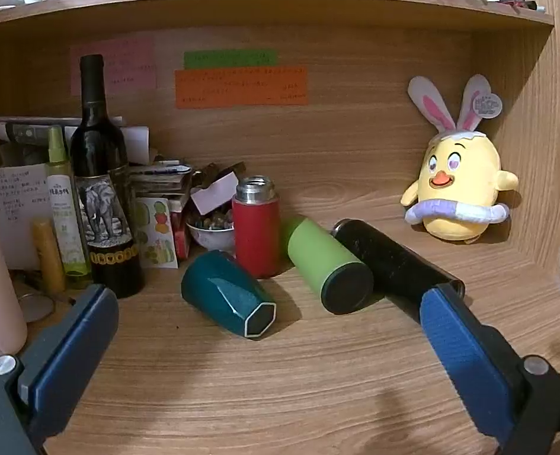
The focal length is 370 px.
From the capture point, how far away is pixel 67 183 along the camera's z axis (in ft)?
1.267

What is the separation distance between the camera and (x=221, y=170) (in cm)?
53.4

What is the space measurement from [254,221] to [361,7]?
295 millimetres

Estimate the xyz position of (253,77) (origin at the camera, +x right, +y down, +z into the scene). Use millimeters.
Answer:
(-40, -233, 532)

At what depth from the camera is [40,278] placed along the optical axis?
433 millimetres

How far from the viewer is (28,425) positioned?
0.054 meters

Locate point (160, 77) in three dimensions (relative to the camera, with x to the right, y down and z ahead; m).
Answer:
(-0.187, -0.231, 0.510)

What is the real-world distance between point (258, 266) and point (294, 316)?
9.5 cm

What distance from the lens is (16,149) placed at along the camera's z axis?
401 mm

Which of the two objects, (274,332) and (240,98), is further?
(240,98)

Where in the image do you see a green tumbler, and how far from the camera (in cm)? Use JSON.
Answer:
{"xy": [330, 272], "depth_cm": 38.5}

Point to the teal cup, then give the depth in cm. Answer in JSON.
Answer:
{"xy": [227, 294], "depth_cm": 35.8}

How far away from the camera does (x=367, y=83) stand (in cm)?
56.0

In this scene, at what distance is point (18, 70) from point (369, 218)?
64.5 cm

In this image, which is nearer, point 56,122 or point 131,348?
point 131,348

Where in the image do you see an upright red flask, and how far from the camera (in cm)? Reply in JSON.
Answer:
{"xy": [256, 226], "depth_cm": 45.3}

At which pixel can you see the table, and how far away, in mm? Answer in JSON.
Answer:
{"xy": [271, 441], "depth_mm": 250}

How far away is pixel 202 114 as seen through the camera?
544mm

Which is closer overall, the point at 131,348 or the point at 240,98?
the point at 131,348

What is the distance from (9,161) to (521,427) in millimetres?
570

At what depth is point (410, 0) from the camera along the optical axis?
31.6 cm
